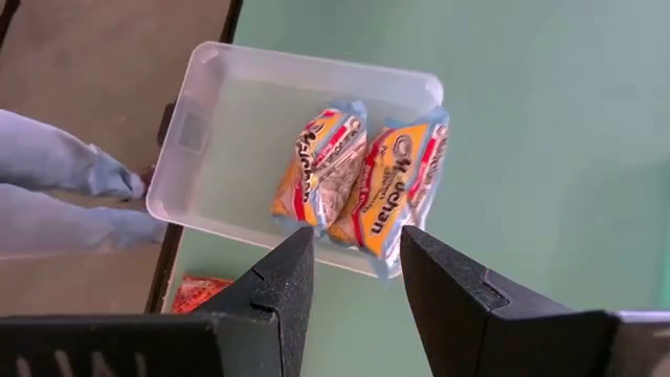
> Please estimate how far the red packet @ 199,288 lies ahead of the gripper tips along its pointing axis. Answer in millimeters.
188
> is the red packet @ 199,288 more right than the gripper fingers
Nope
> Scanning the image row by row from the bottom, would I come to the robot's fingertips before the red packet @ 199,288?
Nope
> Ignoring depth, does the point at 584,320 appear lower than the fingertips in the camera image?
Yep
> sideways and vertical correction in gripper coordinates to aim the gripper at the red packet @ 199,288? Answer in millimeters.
left 146, down 159
